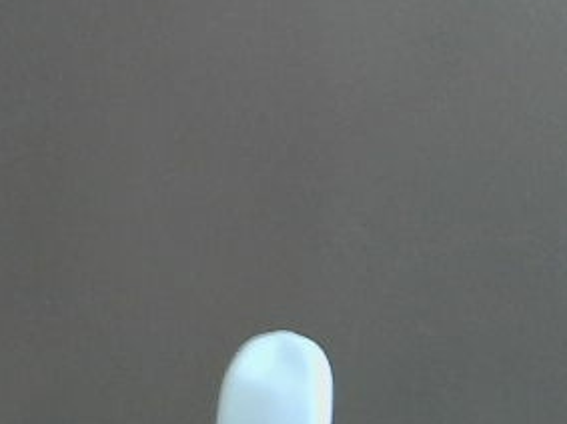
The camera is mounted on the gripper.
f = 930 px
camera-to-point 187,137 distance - 0.26 m
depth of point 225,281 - 0.25 m
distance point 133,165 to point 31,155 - 0.03 m
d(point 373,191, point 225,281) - 0.05 m
